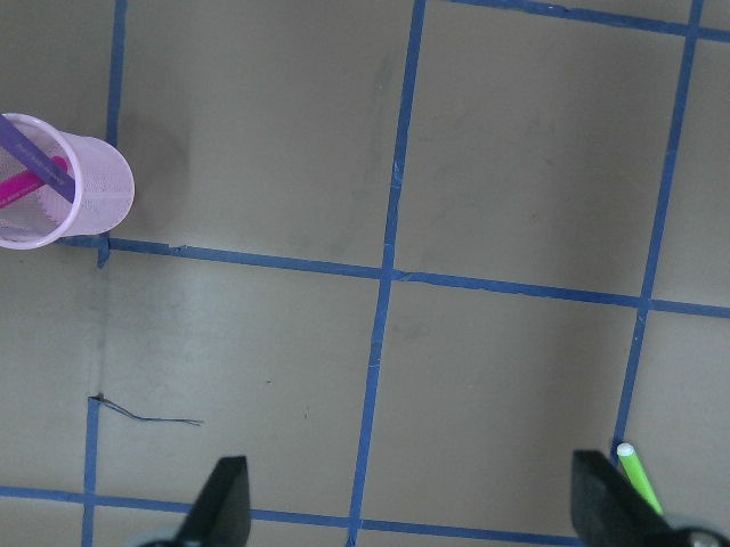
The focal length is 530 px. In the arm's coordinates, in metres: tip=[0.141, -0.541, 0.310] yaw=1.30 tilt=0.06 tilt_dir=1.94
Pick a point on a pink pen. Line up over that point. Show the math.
Pink pen: pixel (26, 181)
Going straight down, the gripper lands at: (367, 315)
Error right in the picture ≈ -0.244 m
Error up in the picture ≈ 0.116 m
Picture right, in the arm's axes = (cos(yaw), sin(yaw)) = (cos(1.30), sin(1.30)) = (0.267, 0.964)
Picture up, in the arm's axes = (-sin(yaw), cos(yaw)) = (-0.964, 0.267)
Move = error right · picture right + error up · picture up = -0.244 · (0.267, 0.964) + 0.116 · (-0.964, 0.267) = (-0.177, -0.204) m
Target = tip + move = (0.141, -0.541) + (-0.177, -0.204) = (-0.036, -0.745) m
Length of the move = √((-0.177)² + (-0.204)²) = 0.270 m
Lined up before the move (within 0.02 m)? 0.270 ≥ 0.02, so no
